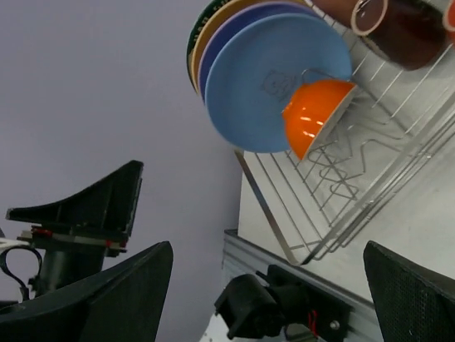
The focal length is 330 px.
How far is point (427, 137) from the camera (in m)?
0.377
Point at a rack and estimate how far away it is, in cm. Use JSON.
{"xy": [405, 114], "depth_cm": 40.0}
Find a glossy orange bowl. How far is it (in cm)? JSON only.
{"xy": [315, 104], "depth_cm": 37.8}
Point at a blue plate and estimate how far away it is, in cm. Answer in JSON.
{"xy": [254, 78], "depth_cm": 42.7}
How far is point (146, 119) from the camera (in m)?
0.641
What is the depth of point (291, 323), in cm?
50.5
